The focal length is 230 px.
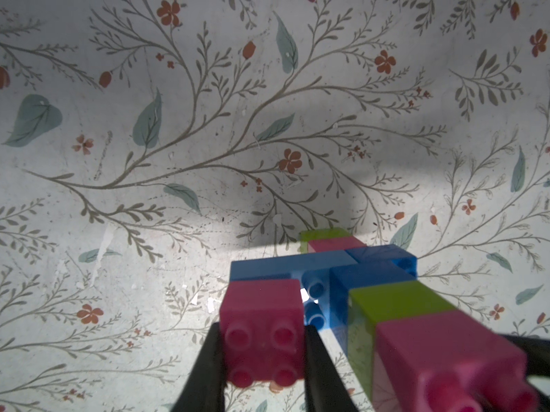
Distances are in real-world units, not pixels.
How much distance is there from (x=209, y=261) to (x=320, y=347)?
4.07 inches

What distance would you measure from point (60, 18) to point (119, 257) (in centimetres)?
13.0

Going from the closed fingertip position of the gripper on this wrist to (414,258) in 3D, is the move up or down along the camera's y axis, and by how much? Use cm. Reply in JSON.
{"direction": "up", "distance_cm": 2.5}

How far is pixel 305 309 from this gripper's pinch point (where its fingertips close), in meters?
0.022

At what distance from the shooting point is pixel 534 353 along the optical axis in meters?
0.069

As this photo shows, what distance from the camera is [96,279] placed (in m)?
0.150

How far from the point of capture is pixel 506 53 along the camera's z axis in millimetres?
173

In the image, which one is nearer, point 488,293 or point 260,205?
point 260,205

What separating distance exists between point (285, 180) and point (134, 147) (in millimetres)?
96

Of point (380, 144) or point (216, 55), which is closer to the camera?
point (216, 55)

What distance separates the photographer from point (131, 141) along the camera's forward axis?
0.141 meters

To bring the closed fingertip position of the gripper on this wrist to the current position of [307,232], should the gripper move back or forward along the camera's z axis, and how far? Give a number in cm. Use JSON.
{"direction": "forward", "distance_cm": 7.1}

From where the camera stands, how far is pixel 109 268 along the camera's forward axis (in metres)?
0.150

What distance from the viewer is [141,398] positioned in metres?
0.168

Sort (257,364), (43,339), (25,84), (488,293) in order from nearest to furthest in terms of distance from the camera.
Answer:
(257,364)
(25,84)
(43,339)
(488,293)

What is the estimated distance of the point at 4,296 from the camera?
14.3cm

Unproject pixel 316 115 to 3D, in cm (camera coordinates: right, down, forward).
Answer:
(2.8, -5.8, 15.7)

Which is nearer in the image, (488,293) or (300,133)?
(300,133)

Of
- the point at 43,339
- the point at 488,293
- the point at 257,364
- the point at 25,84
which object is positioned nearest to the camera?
the point at 257,364

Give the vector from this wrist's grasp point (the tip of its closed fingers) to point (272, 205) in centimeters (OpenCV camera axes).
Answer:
(-0.2, -5.1, 6.6)

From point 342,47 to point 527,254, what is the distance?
0.777 ft

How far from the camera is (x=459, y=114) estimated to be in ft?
0.572

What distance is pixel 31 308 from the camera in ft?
0.481

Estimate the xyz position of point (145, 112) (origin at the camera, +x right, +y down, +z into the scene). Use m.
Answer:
(-0.077, -0.053, 0.140)

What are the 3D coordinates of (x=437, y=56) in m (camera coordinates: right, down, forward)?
(0.116, -0.100, 0.164)

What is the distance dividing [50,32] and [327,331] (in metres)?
0.252

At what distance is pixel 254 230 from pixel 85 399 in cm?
16.1
